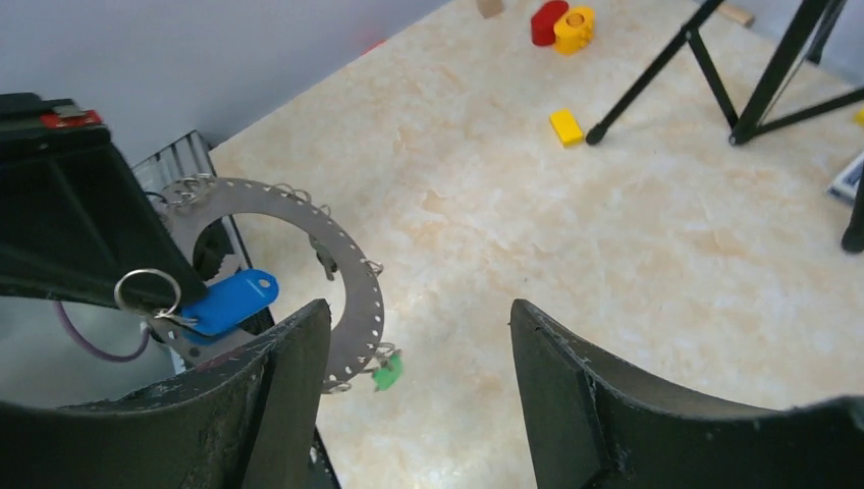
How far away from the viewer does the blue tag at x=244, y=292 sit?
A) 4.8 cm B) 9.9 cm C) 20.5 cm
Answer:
C
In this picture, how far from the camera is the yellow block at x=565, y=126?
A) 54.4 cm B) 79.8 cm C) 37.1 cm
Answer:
A
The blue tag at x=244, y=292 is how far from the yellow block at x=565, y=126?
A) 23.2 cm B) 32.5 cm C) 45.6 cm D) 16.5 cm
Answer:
C
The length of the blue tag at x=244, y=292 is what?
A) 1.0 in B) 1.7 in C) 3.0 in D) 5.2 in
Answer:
B
